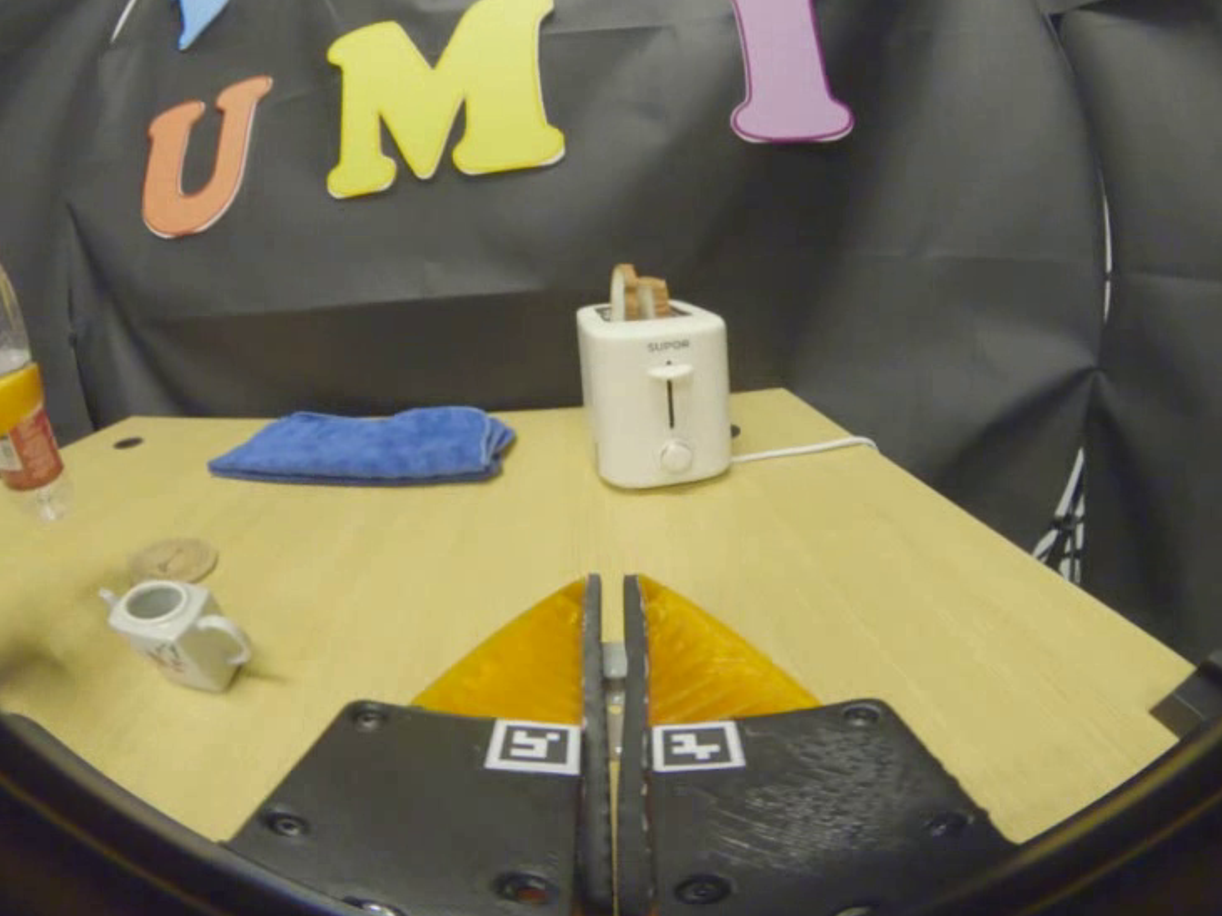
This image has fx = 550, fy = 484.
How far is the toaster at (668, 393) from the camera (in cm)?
50.4
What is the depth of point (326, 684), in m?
0.239
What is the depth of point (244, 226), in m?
0.756
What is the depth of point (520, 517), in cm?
47.3
